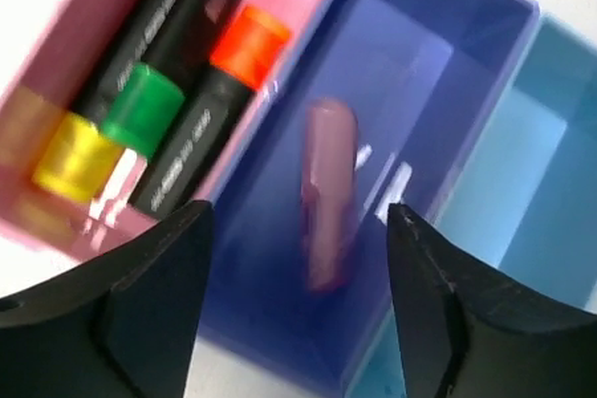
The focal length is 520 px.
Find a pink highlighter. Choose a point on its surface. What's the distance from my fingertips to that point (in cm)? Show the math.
Where the fingertips would meet: pixel (297, 213), depth ≈ 14.9 cm
Pink highlighter: pixel (327, 190), depth ≈ 23.0 cm
Forward = object depth - fingertip depth = 23.0 - 14.9 = 8.1 cm
Right of the fingertips ≈ 1.0 cm
Down from the fingertips ≈ -0.1 cm
Total distance = √(forward² + right² + down²) = √(8.1² + 1.0² + (-0.1)²) = 8.2 cm
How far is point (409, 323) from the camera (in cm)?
11.2
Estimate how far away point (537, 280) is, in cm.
23.4
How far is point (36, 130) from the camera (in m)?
0.20
